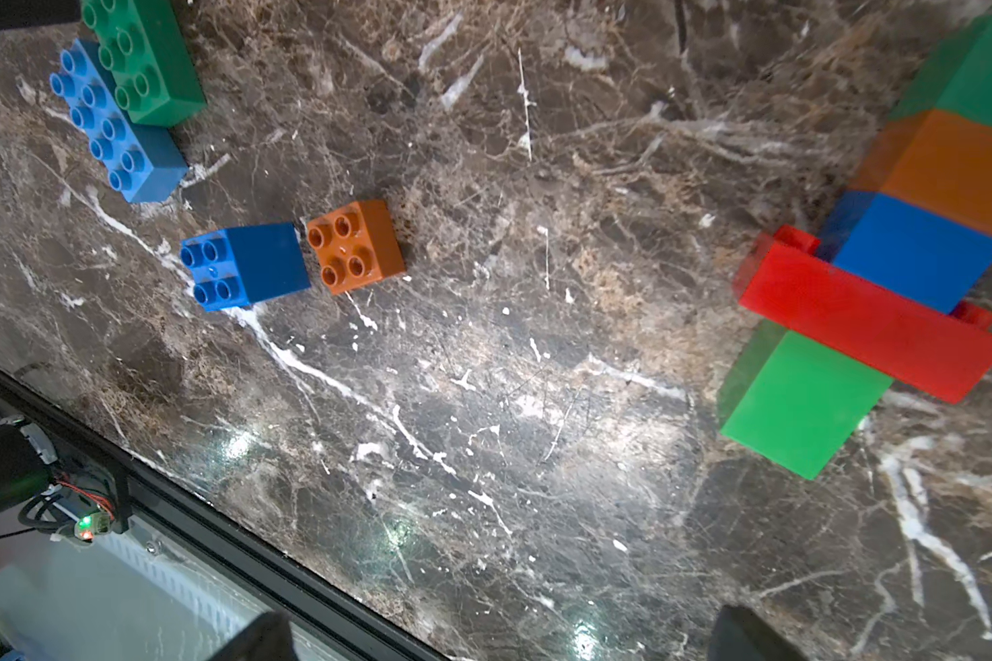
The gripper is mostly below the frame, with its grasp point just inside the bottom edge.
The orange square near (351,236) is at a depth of 19.6 centimetres.
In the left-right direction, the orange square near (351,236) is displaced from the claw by 6.8 centimetres to the left.
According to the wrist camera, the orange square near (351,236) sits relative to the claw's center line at 5.1 centimetres up.
